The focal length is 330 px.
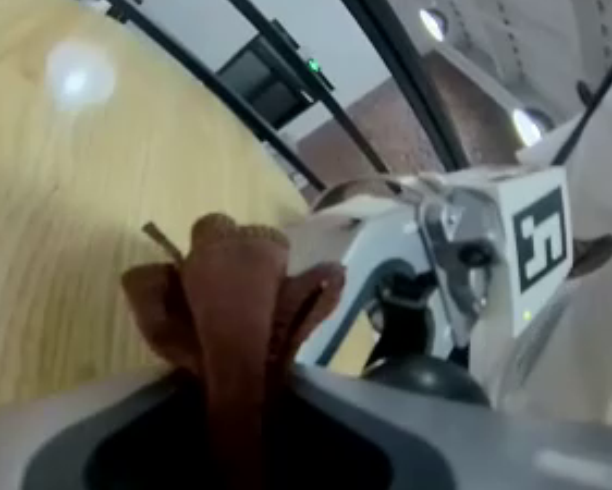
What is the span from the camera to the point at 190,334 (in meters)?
0.094

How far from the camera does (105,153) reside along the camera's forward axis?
16.2cm

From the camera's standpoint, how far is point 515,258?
177mm

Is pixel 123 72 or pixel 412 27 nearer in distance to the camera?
pixel 123 72

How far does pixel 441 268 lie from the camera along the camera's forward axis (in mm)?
172

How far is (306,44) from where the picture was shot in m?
4.190

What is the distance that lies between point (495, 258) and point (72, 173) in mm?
228

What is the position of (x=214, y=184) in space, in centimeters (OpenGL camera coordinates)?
(-7.1, 4.8, -24.7)

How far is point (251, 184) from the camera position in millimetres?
303

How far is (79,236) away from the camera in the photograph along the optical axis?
12.9 cm

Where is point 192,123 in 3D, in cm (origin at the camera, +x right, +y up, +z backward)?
(-9.6, 10.6, -26.0)

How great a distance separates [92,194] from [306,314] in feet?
0.417

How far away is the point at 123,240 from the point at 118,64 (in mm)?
157

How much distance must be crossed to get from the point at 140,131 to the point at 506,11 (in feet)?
17.574

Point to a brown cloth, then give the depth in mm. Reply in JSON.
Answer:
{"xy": [223, 303], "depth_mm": 92}

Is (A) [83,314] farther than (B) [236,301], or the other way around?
(A) [83,314]

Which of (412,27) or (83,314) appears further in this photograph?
(412,27)

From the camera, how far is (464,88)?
4.622m
